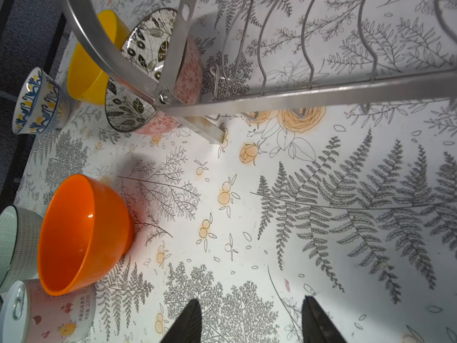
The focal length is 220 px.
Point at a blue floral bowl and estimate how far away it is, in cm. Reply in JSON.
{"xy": [43, 103], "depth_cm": 36.3}
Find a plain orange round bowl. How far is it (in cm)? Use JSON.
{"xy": [73, 252], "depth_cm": 24.8}
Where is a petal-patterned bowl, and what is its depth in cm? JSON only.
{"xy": [133, 114], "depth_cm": 24.0}
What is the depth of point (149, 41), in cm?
23.9
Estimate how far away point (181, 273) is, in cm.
20.6
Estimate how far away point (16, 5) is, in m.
0.466
